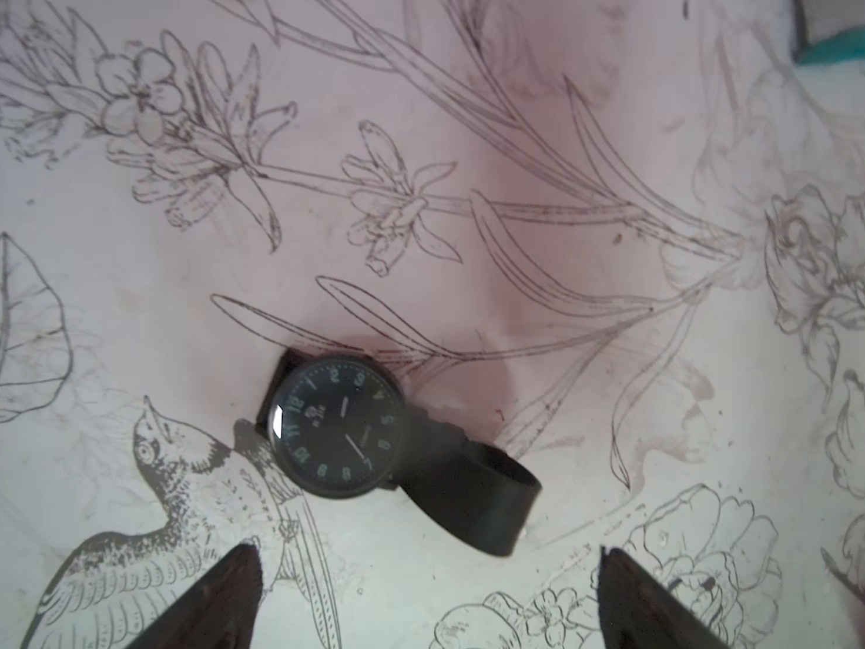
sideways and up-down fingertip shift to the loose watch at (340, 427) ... 2.5 cm to the left, then 1.9 cm up
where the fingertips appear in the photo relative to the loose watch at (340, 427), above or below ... below
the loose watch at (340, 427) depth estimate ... 11.0 cm
